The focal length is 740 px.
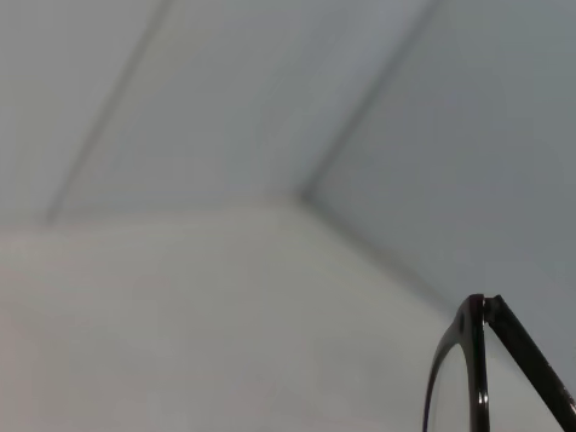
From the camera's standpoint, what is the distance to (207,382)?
39.9 centimetres

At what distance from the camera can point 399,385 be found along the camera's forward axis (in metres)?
0.516

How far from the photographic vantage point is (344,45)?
663 mm

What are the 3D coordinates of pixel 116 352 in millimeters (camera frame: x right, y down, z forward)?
(-88, 71, 379)

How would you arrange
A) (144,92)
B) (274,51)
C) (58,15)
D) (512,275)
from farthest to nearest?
1. (512,275)
2. (274,51)
3. (144,92)
4. (58,15)

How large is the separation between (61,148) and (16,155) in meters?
0.031

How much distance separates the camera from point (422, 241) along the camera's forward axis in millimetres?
746

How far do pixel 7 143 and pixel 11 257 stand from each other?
2.44 inches

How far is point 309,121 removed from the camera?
72.0 cm

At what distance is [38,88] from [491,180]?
0.453 m

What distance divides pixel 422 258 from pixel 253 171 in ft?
0.654

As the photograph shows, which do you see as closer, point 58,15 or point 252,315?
point 58,15

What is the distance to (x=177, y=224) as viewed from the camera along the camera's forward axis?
538 mm

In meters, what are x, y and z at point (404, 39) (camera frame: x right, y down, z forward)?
(0.113, -0.171, 0.724)

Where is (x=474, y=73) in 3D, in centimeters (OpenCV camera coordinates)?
(17.5, -13.4, 69.8)

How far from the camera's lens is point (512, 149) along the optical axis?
27.32 inches

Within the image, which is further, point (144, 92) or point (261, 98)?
point (261, 98)

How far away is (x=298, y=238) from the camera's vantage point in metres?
0.640

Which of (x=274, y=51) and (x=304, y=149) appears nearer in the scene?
(x=274, y=51)

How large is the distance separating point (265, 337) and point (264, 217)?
18.5 cm

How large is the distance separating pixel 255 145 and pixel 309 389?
0.906 feet

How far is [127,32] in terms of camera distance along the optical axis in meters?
0.418

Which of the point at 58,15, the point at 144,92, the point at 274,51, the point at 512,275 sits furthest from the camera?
the point at 512,275
